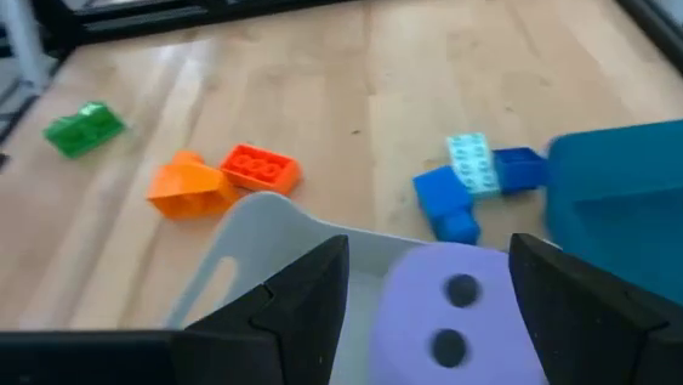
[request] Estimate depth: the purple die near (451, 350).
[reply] 16.9 centimeters.
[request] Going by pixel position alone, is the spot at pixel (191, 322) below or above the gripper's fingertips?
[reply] The spot at pixel (191, 322) appears below the gripper's fingertips in the photo.
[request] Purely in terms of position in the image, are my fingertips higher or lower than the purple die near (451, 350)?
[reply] The fingertips are higher in the image.
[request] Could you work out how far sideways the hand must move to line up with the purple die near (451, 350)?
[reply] Should be 1.6 centimeters to the right.
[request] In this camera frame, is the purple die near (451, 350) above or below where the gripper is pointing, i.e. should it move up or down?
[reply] Down, in the image.
